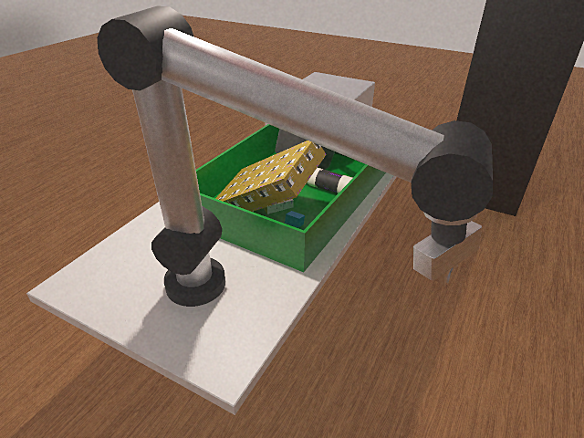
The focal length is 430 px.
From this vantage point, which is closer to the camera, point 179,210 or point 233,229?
point 179,210

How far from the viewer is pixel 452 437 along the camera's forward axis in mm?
1311

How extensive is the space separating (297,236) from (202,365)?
342 millimetres

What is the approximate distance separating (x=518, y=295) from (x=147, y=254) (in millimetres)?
1525

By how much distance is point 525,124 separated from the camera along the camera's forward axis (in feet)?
6.58

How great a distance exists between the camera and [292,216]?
45.31 inches

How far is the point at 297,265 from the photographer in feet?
3.36

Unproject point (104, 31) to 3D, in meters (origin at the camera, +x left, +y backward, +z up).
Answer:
(0.276, -0.628, 0.276)

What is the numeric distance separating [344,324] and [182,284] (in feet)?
2.94

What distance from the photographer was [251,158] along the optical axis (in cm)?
140.3

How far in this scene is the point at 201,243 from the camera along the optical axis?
0.86 metres

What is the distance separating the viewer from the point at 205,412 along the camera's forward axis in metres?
1.37

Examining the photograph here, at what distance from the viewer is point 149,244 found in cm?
111.0

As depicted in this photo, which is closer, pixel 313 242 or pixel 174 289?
pixel 174 289

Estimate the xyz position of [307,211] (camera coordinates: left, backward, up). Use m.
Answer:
(-0.043, -1.230, 0.022)

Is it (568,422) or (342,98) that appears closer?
(342,98)

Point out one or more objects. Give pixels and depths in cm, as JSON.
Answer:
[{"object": "box", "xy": [274, 178], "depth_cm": 101.2}, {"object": "block", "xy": [294, 219], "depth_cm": 115.1}]

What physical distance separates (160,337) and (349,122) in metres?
0.58
